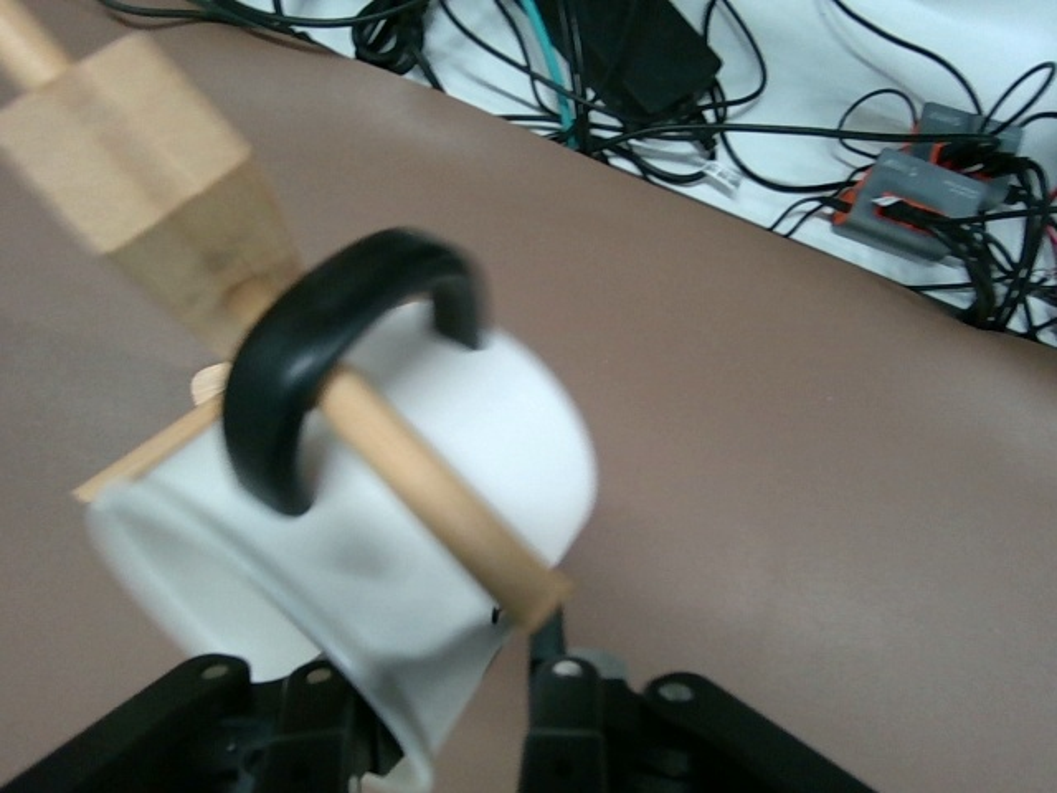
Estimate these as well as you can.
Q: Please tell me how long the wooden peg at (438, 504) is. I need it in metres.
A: 0.051 metres
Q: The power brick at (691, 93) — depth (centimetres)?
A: 50.5 centimetres
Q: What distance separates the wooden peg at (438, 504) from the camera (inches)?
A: 4.0 inches
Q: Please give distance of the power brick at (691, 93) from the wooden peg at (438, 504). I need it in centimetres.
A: 50.1 centimetres
